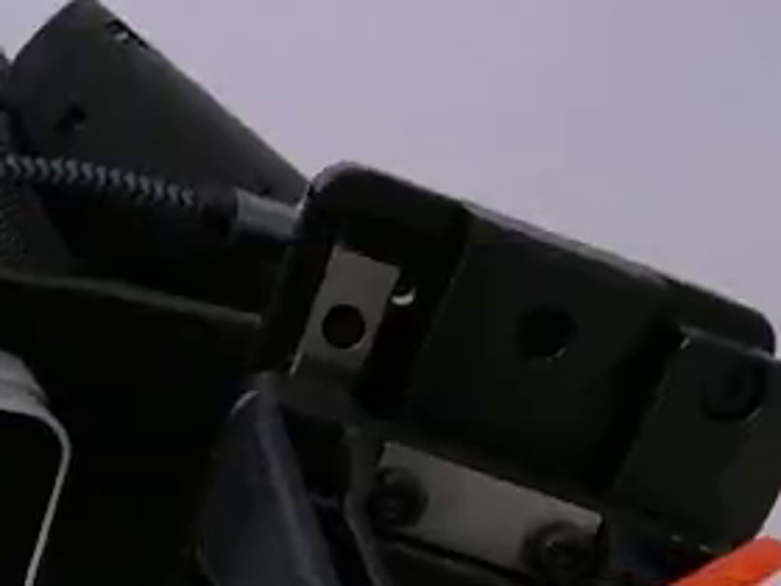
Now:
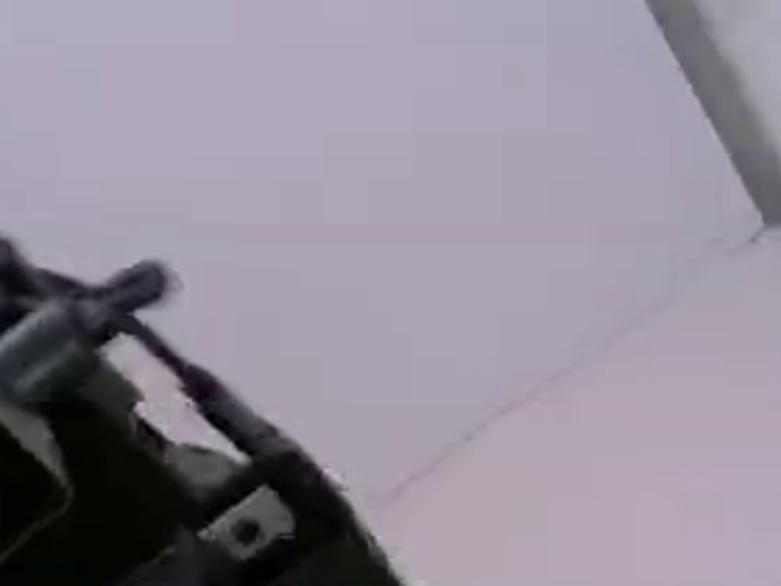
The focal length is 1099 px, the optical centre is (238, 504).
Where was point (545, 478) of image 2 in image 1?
hidden
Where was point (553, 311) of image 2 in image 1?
hidden
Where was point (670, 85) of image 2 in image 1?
out of view
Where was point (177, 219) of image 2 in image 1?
hidden
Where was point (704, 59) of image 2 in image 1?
out of view
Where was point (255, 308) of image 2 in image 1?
hidden
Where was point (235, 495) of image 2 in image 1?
moved
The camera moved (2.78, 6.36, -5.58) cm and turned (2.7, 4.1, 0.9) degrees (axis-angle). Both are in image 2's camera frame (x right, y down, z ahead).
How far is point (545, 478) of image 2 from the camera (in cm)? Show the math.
In image 1: hidden, so can't triangulate
Depth by eye ≈ 76.4 cm
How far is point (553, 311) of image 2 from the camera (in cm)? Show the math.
In image 1: hidden, so can't triangulate
Depth by eye ≈ 86.9 cm
